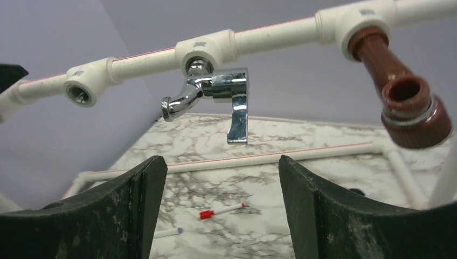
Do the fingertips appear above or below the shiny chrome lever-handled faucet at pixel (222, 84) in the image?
below
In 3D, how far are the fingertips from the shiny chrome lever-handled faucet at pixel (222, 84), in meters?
0.065
